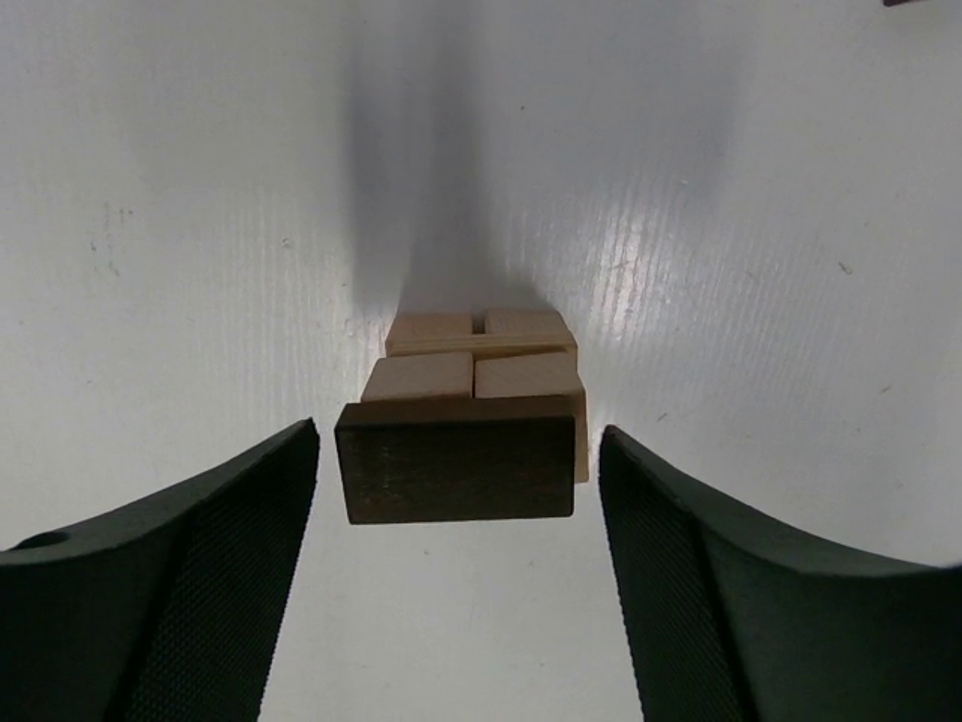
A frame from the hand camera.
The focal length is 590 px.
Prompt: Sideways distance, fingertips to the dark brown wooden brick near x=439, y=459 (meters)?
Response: left: 0.004 m

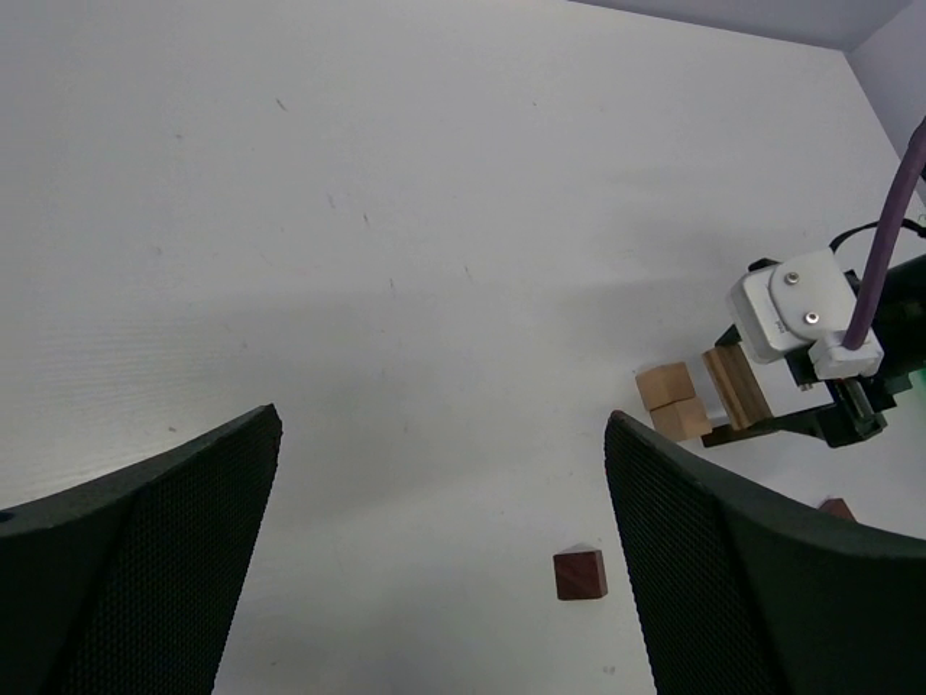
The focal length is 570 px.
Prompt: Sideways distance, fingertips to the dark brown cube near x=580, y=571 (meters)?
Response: right: 0.088 m

